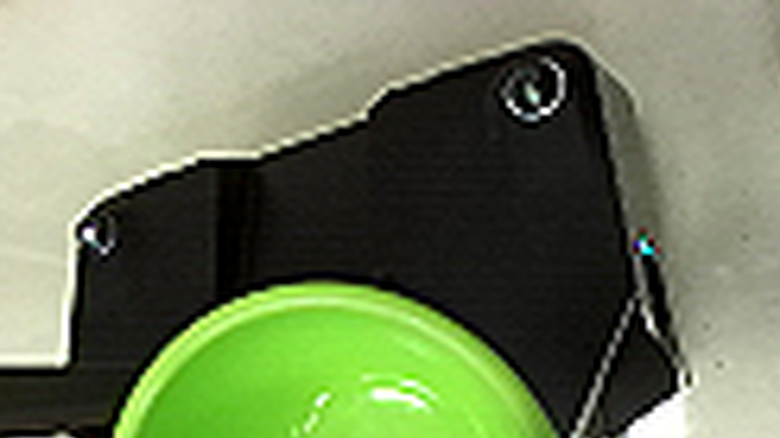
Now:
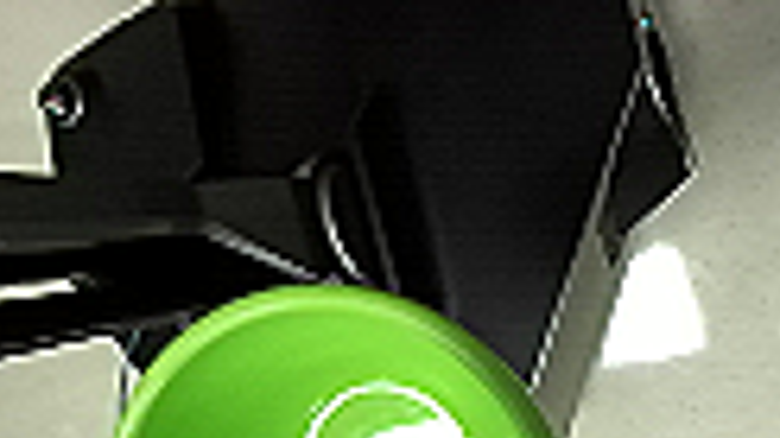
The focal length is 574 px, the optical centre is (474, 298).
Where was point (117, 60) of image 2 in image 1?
[158, 206]
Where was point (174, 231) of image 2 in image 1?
hidden
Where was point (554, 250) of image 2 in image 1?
out of view
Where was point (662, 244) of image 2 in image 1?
[654, 435]
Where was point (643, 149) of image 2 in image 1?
[632, 365]
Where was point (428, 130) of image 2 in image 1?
hidden
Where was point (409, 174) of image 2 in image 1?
hidden
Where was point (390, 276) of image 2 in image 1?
out of view
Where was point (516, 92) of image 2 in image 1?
[516, 295]
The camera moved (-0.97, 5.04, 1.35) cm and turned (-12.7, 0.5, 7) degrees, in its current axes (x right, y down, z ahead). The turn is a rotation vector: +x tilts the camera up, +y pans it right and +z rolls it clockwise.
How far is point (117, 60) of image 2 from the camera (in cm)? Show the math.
Same point in image 1: (158, 206)
Lens distortion: small
With the camera's turn undone = (158, 206) rotated by (12.7, -0.5, -7) degrees = (116, 111)
Parallax in y = 111 − 60 = 51 px
Pixels from centre = 111 − 298 = -187 px
Depth = (focal length × move down − pixels from centre × move ahead) ÷ parallax = (574 × 5.04 − (-187) × 1.35) ÷ 51 = (2892.96 − (-252.45)) ÷ 51 = 3145.41 ÷ 51 = 61.7 cm
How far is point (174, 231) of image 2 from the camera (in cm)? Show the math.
Same point in image 1: hidden, so can't triangulate
Depth ≈ 32.5 cm
